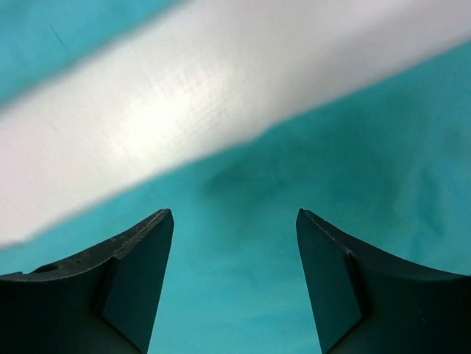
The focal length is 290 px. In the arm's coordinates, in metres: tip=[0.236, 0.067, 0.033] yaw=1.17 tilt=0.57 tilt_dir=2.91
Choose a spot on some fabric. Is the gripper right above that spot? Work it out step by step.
Fabric: at (377, 160)
Where the gripper would land: (239, 192)
Gap right in the picture ≈ 0.080 m
Gap up in the picture ≈ 0.023 m
Picture right, in the arm's axes = (cos(yaw), sin(yaw)) = (cos(1.17), sin(1.17)) = (0.390, 0.921)
Picture up, in the arm's axes = (-sin(yaw), cos(yaw)) = (-0.921, 0.390)
Move = gap right × picture right + gap up × picture up = 0.080 × (0.390, 0.921) + 0.023 × (-0.921, 0.390) = (0.010, 0.083) m
Goal = tip + move = (0.236, 0.067) + (0.010, 0.083) = (0.246, 0.150) m
Distance to move = √(0.010² + 0.083²) = 0.084 m
Lined up (within 0.02 m)? 0.084 ≥ 0.02, so no
